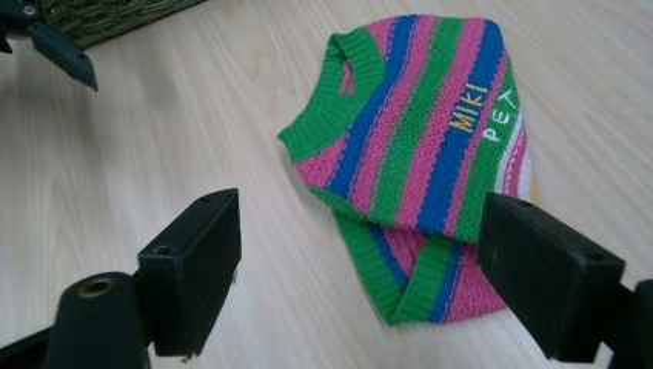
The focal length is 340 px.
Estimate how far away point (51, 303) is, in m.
0.21
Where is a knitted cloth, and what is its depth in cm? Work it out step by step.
Pixel: (404, 139)
Edges: (312, 191), (525, 148)
Apparent span = √((525 - 312)² + (191 - 148)²) = 217 px
True span ≈ 12.7 cm
Distance from the camera = focal length · true span / apparent span = 340 · 12.7 / 217 = 19.9 cm
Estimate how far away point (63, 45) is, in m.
0.20
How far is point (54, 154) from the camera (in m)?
0.26
